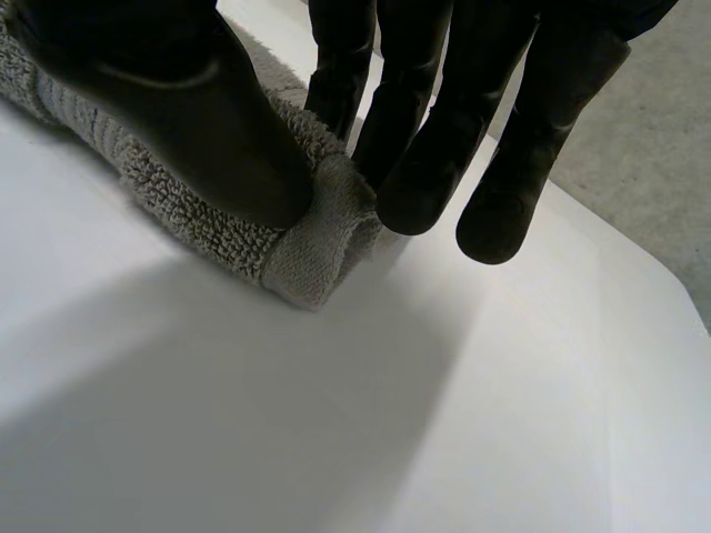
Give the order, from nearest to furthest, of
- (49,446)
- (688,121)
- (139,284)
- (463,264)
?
(49,446)
(139,284)
(463,264)
(688,121)

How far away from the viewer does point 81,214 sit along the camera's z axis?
12.4 centimetres

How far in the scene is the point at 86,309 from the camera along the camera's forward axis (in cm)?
10.6

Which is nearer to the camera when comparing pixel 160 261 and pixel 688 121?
pixel 160 261

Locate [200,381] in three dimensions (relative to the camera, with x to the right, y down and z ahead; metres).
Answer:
(-0.038, 0.030, 0.109)

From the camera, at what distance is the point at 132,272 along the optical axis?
4.71 inches

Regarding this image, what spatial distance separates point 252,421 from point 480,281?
146mm

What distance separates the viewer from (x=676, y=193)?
51.3cm

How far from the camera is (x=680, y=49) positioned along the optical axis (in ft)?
1.547

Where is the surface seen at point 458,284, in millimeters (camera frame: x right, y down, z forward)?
(51, 10, 208)

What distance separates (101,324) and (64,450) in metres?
0.030

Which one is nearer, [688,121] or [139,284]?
[139,284]

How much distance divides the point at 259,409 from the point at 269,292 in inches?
1.56

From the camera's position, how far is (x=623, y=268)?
0.391 metres

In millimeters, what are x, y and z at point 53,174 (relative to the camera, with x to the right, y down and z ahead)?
(-88, -26, 128)

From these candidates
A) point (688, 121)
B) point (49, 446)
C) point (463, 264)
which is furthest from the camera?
point (688, 121)

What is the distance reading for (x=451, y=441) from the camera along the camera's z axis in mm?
139

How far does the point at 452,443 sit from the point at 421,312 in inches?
2.12

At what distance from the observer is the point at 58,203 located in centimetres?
12.3

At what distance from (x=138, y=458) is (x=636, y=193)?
0.604 metres

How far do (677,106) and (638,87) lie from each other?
1.81 inches

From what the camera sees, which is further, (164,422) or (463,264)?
(463,264)

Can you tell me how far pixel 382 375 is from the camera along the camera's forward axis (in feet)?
0.465
